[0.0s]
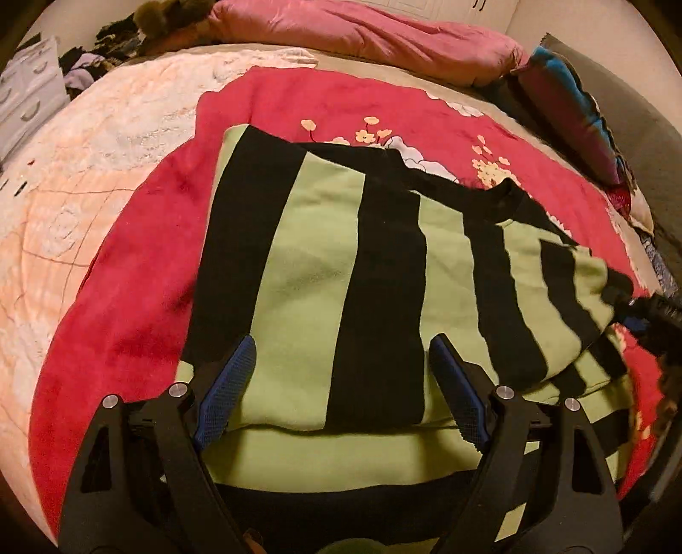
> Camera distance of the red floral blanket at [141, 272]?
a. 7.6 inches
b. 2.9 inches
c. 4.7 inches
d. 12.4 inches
c.
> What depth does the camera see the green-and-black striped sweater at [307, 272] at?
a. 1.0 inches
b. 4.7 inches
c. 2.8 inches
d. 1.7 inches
b.
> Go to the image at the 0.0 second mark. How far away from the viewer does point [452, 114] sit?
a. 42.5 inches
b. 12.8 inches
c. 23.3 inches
b.
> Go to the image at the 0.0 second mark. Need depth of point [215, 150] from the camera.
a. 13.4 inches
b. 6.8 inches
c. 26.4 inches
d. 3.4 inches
b.
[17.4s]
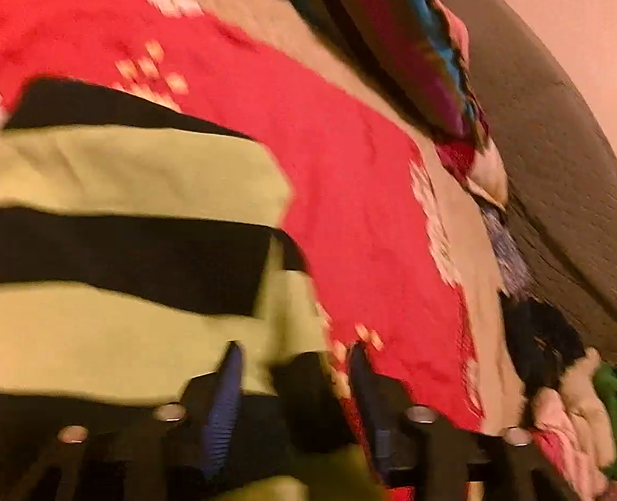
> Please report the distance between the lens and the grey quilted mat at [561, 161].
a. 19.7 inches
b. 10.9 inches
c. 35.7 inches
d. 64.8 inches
c.
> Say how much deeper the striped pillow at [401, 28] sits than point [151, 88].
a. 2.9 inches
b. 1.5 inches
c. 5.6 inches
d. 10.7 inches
d.
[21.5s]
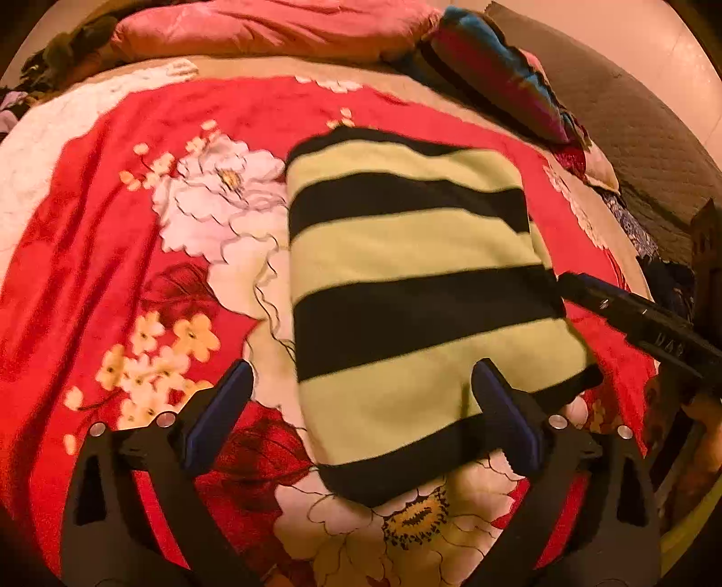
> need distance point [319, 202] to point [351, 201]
0.8 inches
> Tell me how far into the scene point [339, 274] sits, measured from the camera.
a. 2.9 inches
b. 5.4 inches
b.
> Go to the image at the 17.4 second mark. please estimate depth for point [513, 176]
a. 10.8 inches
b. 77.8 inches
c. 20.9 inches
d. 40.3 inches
d.
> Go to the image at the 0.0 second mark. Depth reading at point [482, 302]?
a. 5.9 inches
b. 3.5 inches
a.
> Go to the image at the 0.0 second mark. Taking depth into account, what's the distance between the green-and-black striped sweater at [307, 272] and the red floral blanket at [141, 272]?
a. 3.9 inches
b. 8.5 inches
a.
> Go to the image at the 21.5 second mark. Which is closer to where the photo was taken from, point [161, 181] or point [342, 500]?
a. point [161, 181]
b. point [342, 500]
b.
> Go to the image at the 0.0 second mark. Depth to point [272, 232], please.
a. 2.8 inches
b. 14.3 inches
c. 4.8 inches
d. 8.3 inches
c.
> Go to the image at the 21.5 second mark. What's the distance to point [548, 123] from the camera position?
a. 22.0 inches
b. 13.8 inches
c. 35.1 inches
a.
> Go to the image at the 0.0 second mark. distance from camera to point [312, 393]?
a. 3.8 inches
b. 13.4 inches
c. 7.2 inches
a.
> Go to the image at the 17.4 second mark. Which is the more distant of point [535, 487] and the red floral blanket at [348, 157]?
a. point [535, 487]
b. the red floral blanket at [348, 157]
b.
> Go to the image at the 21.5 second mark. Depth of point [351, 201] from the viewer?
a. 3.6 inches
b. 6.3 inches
b.
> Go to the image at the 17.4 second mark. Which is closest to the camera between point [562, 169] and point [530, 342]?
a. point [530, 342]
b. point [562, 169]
a.
